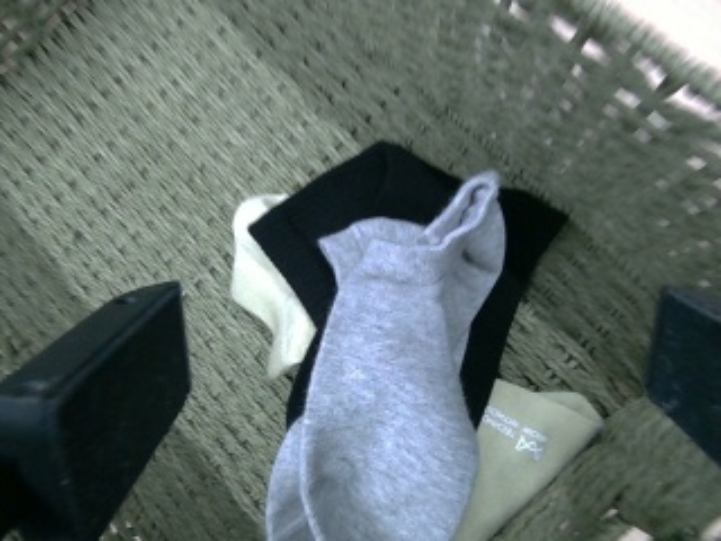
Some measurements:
How do the cream sock at x=262, y=294 and the grey sock at x=402, y=373 compare, which is closer to the camera?
A: the grey sock
B: the cream sock
A
How do the black sock at x=390, y=188 and pixel x=19, y=226 compare, which is closer to the camera?
A: the black sock at x=390, y=188
B: pixel x=19, y=226
A
How do pixel x=125, y=467 and pixel x=354, y=422 compare, which is closer to the camera?
A: pixel x=125, y=467
B: pixel x=354, y=422
A
How do pixel x=641, y=176 and pixel x=192, y=296 compare, which is closer to the camera?
A: pixel x=641, y=176
B: pixel x=192, y=296
A
How do pixel x=390, y=339 and pixel x=233, y=341 compare, which is closer to the camera?
A: pixel x=390, y=339
B: pixel x=233, y=341
A
Find the real distance, not the image one, between pixel x=233, y=341 and the black sock at x=390, y=188.
A: 0.11 metres
B: 0.24 metres
A
How much distance lies between pixel x=19, y=226 and the cream sock at x=262, y=294, point to point?
A: 0.28 metres
B: 0.16 metres
C: 0.48 metres
D: 0.09 metres
B
